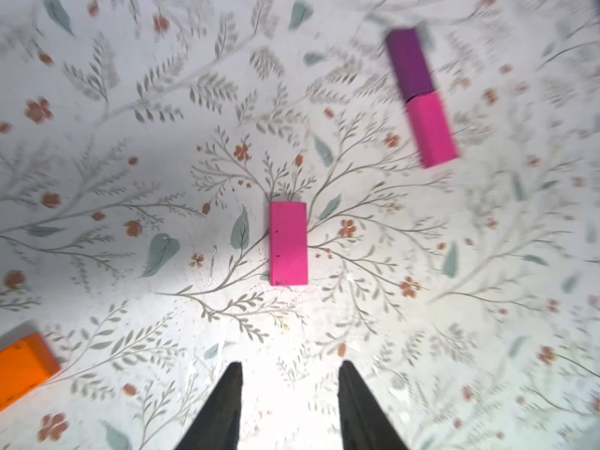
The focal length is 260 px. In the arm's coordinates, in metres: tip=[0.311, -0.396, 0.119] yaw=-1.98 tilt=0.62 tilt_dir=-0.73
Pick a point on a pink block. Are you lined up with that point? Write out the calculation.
Pink block: at (289, 252)
Going straight down, the gripper lands at: (257, 314)
Offset right in the image ≈ 0.023 m
Offset up in the image ≈ 0.044 m
Image right, in the arm's axes = (cos(yaw), sin(yaw)) = (cos(-1.98), sin(-1.98)) = (-0.398, -0.917)
Image up, in the arm's axes = (-sin(yaw), cos(yaw)) = (0.917, -0.398)
Move = offset right × image right + offset up × image up = 0.023 × (-0.398, -0.917) + 0.044 × (0.917, -0.398) = (0.031, -0.039) m
Target = tip + move = (0.311, -0.396) + (0.031, -0.039) = (0.342, -0.435) m
Length of the move = √(0.031² + (-0.039)²) = 0.050 m
Lined up (within 0.02 m)? 0.050 ≥ 0.02, so no
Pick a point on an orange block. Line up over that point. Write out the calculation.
Orange block: at (9, 375)
Going straight down, the gripper lands at: (257, 314)
Offset right in the image ≈ -0.147 m
Offset up in the image ≈ -0.025 m
Image right, in the arm's axes = (cos(yaw), sin(yaw)) = (cos(-1.98), sin(-1.98)) = (-0.398, -0.917)
Image up, in the arm's axes = (-sin(yaw), cos(yaw)) = (0.917, -0.398)
Move = offset right × image right + offset up × image up = -0.147 × (-0.398, -0.917) + (-0.025) × (0.917, -0.398) = (0.036, 0.145) m
Target = tip + move = (0.311, -0.396) + (0.036, 0.145) = (0.347, -0.251) m
Length of the move = √(0.036² + 0.145²) = 0.149 m
Lined up already (within 0.02 m)? 0.149 ≥ 0.02, so no
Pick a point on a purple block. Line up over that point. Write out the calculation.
Purple block: at (401, 40)
Going straight down, the gripper lands at: (257, 314)
Offset right in the image ≈ 0.124 m
Offset up in the image ≈ 0.220 m
Image right, in the arm's axes = (cos(yaw), sin(yaw)) = (cos(-1.98), sin(-1.98)) = (-0.398, -0.917)
Image up, in the arm's axes = (-sin(yaw), cos(yaw)) = (0.917, -0.398)
Move = offset right × image right + offset up × image up = 0.124 × (-0.398, -0.917) + 0.220 × (0.917, -0.398) = (0.152, -0.201) m
Target = tip + move = (0.311, -0.396) + (0.152, -0.201) = (0.463, -0.597) m
Length of the move = √(0.152² + (-0.201)²) = 0.252 m
Lined up already (within 0.02 m)? 0.252 ≥ 0.02, so no
